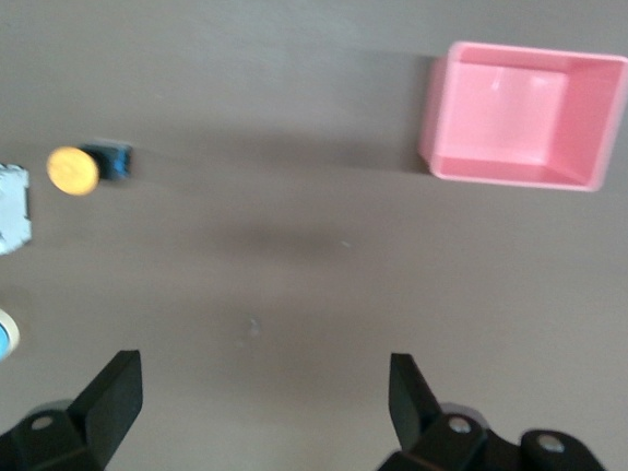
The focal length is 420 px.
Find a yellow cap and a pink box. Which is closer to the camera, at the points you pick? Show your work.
Yellow cap: at (72, 169), depth ≈ 34.3 cm
Pink box: at (524, 116), depth ≈ 41.1 cm
Comparison: 34.3 < 41.1
Answer: yellow cap
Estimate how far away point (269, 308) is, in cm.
46.7
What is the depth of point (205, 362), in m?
0.485
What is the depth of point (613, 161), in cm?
42.8
